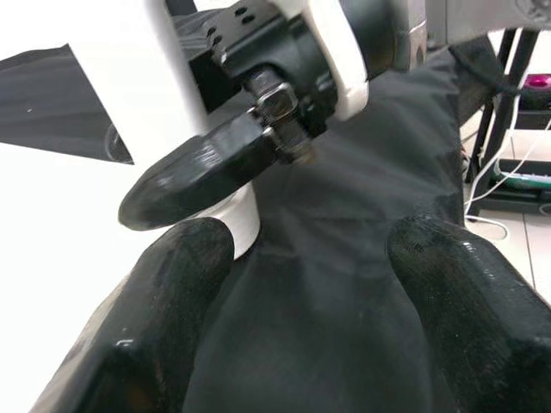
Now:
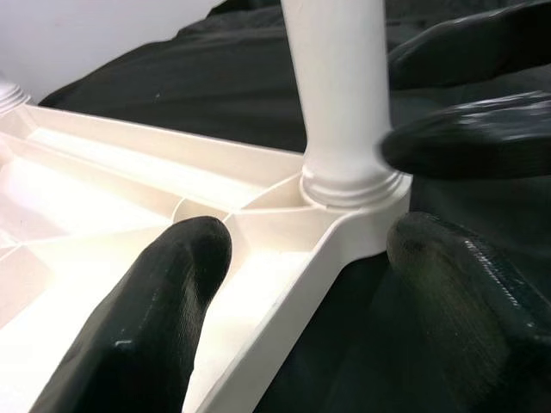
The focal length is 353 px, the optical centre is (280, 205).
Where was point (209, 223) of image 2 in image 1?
on the gripper
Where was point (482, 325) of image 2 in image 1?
on the gripper
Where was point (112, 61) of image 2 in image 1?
out of view
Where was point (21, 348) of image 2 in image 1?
out of view
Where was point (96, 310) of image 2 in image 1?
on the gripper
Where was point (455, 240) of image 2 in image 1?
on the gripper
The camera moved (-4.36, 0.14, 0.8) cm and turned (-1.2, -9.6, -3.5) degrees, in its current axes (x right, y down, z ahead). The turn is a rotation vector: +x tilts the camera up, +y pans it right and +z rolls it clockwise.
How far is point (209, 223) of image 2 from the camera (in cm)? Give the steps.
Same point in image 1: it moves with the camera, so can't triangulate
Estimated depth ~ 9.4 cm
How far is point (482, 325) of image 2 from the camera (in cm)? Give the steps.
Same point in image 1: it moves with the camera, so can't triangulate
Estimated depth ~ 6.2 cm
